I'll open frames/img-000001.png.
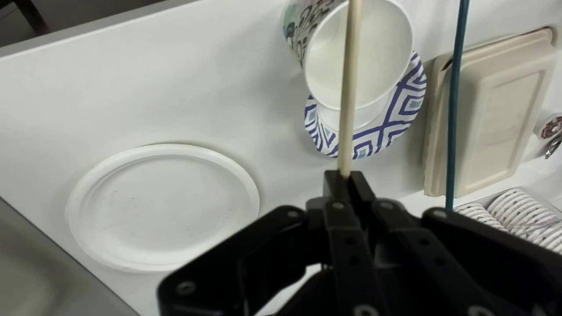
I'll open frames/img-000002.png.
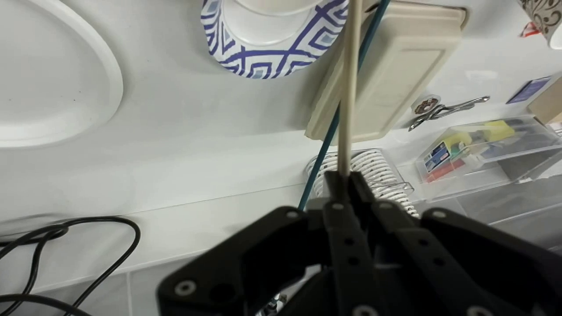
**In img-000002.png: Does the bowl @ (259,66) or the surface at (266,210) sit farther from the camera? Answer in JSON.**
{"value": "surface at (266,210)"}

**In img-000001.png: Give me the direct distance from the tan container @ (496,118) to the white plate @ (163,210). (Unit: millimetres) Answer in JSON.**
{"value_mm": 428}

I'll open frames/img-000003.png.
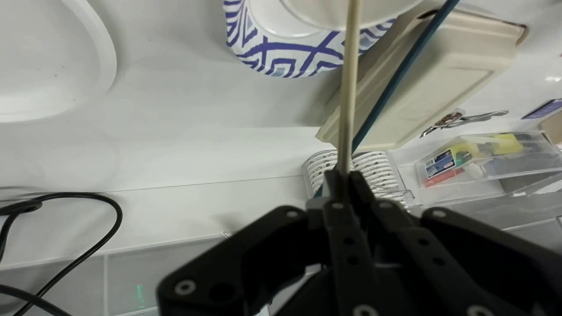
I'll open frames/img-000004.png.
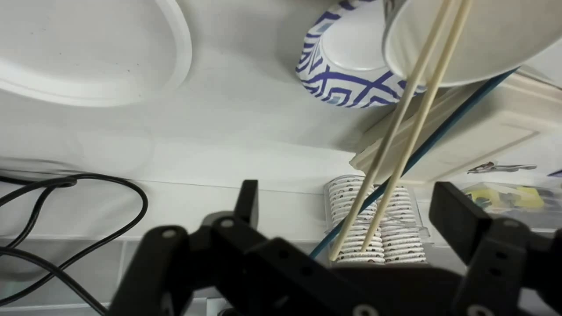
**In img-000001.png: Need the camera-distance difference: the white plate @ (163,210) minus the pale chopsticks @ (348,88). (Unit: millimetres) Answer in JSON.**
{"value_mm": 258}

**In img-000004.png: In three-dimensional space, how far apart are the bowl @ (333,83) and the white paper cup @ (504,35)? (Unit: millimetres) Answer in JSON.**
{"value_mm": 166}

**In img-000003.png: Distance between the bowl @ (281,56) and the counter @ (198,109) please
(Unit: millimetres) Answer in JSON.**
{"value_mm": 140}

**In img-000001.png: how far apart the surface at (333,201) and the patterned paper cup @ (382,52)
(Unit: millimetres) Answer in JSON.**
{"value_mm": 181}

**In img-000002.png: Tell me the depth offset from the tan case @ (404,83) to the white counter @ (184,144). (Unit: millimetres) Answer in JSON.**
{"value_mm": 81}

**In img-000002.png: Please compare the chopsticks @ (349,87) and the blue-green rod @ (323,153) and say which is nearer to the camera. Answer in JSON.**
{"value": "chopsticks"}

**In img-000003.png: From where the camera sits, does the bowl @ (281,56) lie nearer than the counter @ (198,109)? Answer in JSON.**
{"value": true}

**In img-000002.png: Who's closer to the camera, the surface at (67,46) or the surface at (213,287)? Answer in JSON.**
{"value": "surface at (213,287)"}

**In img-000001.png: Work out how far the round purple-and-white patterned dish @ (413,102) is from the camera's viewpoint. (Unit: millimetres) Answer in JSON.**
{"value_mm": 390}

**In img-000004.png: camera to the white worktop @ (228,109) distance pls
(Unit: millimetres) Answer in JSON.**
{"value_mm": 390}

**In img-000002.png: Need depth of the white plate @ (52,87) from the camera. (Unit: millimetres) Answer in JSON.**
{"value_mm": 337}

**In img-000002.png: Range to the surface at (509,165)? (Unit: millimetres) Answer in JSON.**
{"value_mm": 915}

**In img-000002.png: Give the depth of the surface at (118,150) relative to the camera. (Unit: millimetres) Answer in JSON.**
{"value_mm": 452}

